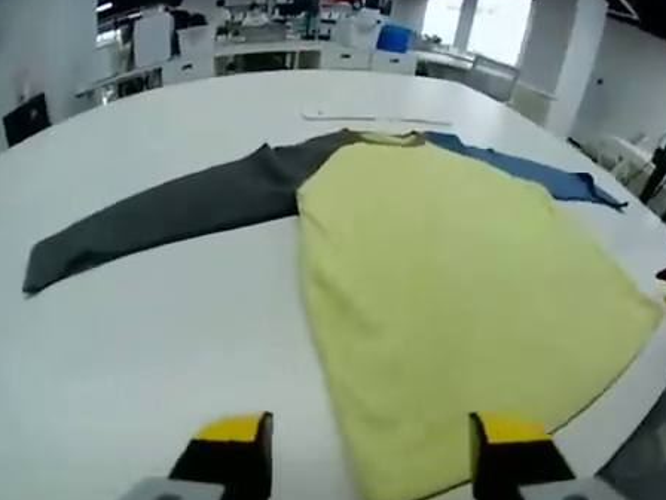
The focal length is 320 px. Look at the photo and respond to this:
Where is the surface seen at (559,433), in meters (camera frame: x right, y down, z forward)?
(0.140, 0.112, 0.131)

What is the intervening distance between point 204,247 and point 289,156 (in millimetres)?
175

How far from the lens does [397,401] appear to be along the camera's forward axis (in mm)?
156

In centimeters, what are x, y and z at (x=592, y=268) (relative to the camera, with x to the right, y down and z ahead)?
(28.1, 1.2, 25.6)

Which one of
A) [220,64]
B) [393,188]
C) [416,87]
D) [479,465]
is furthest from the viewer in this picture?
[220,64]

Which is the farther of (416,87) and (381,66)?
(381,66)

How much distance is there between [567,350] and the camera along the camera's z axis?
0.585 feet

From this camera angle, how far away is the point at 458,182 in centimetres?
35.6

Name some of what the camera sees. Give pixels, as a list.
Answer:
- large white table (101,381)

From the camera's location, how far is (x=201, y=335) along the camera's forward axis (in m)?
0.183

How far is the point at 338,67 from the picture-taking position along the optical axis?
7.181 feet

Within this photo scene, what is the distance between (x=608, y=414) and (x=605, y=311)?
0.114 meters

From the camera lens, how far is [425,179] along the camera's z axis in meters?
0.350

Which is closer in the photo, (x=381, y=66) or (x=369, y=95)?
(x=369, y=95)

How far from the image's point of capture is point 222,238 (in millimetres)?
257

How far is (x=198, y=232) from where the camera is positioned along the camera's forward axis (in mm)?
263

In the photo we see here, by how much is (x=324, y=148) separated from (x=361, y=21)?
2450mm

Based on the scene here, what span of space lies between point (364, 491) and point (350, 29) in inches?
109.96
